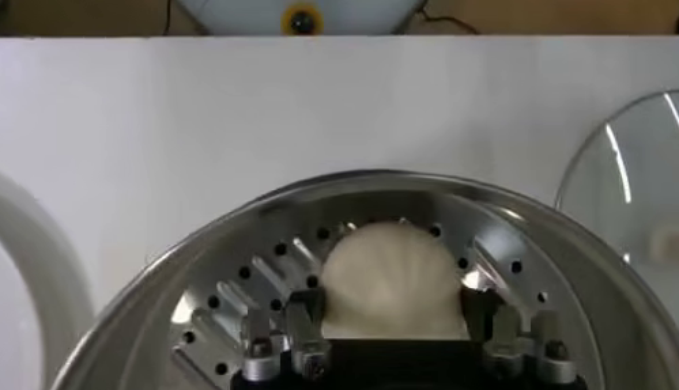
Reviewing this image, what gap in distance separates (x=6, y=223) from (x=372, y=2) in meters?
0.738

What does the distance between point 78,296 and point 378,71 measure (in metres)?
0.318

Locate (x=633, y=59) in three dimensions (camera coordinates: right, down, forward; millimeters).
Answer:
(281, -130, 402)

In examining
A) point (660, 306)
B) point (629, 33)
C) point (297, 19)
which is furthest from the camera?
point (629, 33)

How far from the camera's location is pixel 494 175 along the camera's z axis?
0.399 meters

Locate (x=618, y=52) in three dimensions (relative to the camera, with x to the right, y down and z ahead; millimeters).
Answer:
(266, -136, 401)

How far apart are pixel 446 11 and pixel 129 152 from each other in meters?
0.965

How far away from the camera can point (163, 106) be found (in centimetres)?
38.3

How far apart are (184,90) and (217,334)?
0.215 m

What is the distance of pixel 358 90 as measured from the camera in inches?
15.40

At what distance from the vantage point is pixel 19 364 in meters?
0.371

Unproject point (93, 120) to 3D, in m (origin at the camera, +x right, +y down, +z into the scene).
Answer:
(-0.202, -0.062, 0.380)

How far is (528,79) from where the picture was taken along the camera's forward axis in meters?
0.398

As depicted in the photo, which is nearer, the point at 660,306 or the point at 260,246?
the point at 660,306

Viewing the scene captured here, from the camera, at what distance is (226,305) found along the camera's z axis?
10.36 inches

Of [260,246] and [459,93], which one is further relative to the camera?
[459,93]

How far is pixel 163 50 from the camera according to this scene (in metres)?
0.382

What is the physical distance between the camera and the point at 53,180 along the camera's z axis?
0.381m

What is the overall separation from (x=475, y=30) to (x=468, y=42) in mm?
815

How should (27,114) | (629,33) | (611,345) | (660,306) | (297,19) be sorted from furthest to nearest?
(629,33)
(297,19)
(27,114)
(611,345)
(660,306)

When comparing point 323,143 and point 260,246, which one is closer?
point 260,246

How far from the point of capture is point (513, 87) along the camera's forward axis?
39.8 centimetres

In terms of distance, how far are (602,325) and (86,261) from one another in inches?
15.16
